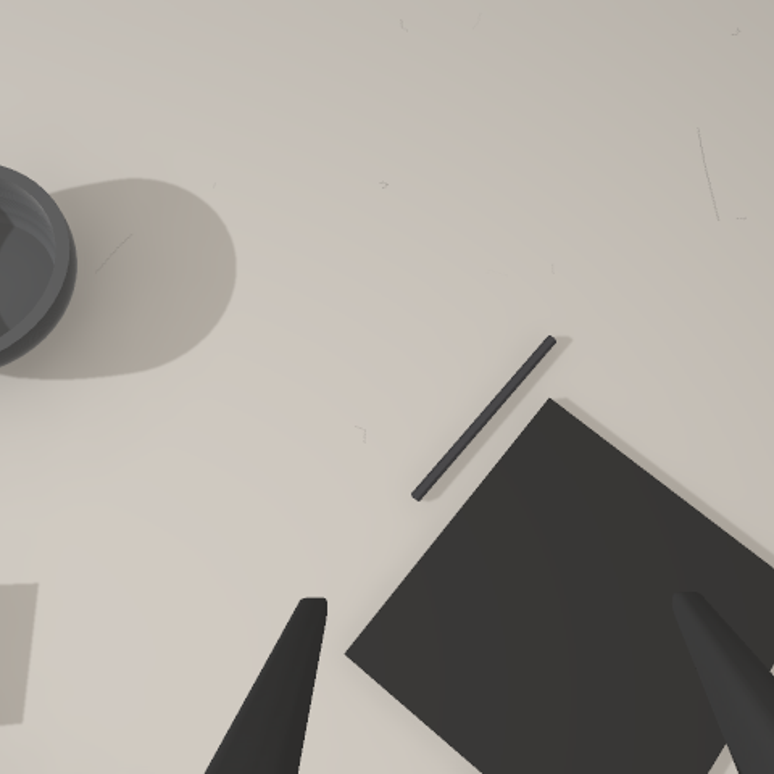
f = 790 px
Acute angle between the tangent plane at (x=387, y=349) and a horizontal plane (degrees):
0 degrees
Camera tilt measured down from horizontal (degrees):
71 degrees
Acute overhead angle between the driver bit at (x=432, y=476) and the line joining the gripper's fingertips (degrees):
49 degrees
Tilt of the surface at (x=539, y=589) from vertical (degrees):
90 degrees
